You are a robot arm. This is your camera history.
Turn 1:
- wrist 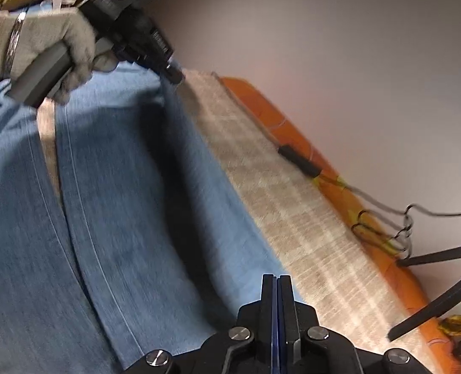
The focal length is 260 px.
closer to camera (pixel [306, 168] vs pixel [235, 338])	pixel [235, 338]
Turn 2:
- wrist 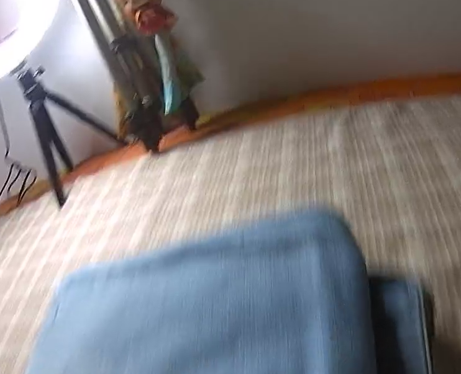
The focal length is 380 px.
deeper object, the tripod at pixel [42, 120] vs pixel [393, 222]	tripod at pixel [42, 120]
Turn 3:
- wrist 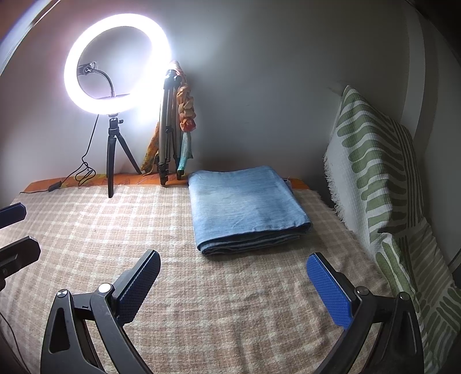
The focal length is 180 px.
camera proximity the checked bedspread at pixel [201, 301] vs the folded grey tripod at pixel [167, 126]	checked bedspread
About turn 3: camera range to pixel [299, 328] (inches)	8.0
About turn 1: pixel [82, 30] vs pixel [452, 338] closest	pixel [82, 30]
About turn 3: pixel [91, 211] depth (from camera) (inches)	13.0
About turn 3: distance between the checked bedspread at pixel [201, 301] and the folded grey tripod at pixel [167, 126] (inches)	16.0
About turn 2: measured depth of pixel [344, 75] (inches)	21.5
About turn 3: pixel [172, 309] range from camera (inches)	8.4
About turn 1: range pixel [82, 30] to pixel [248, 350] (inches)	9.8
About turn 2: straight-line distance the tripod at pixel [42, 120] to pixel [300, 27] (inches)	15.9
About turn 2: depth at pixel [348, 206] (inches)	12.2
